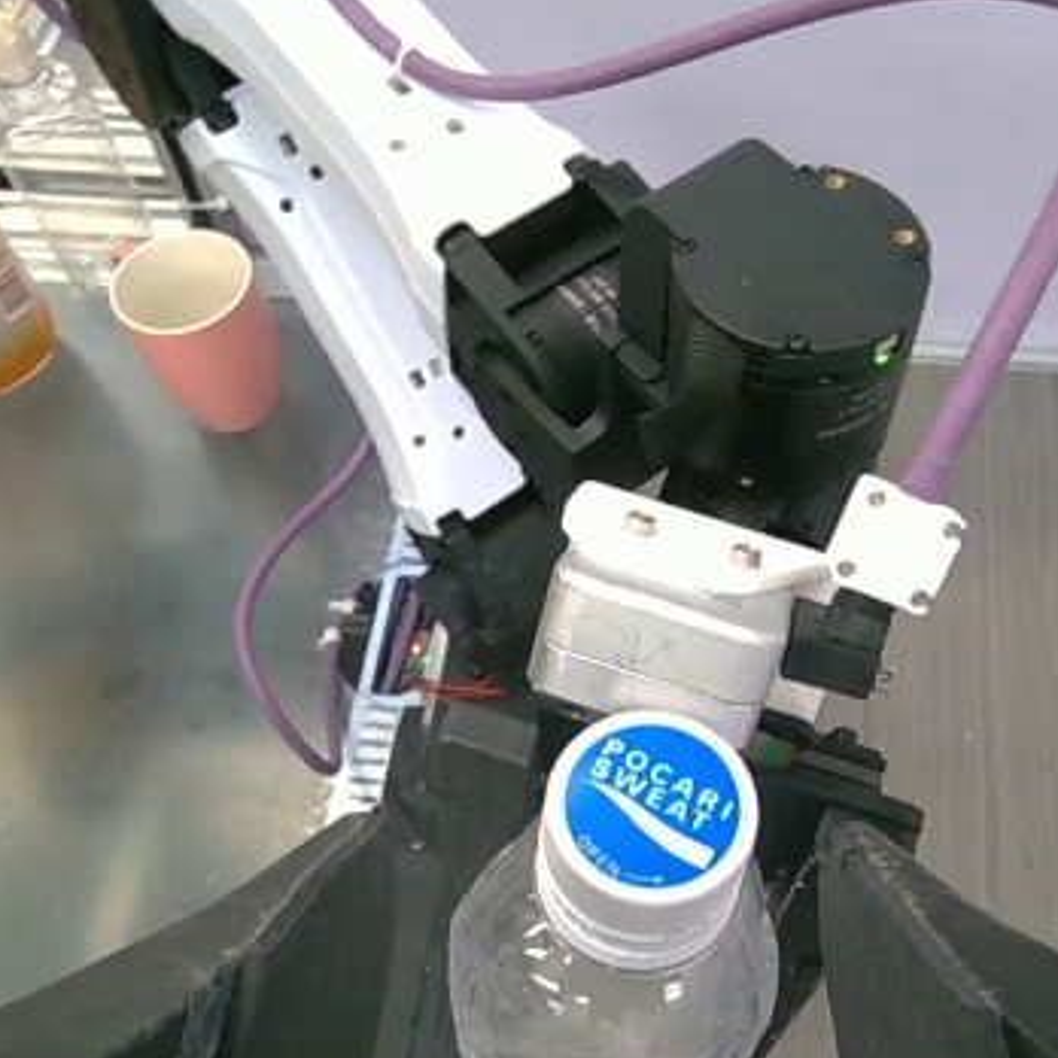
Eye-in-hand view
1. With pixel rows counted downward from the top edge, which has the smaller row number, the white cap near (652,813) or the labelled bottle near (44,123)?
The labelled bottle.
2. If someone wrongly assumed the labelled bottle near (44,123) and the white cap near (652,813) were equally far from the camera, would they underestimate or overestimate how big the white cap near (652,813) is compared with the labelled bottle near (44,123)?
Overestimate.
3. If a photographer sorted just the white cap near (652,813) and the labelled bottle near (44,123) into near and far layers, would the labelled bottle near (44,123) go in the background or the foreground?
The background.
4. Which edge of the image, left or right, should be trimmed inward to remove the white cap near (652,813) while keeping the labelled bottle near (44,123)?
Right.
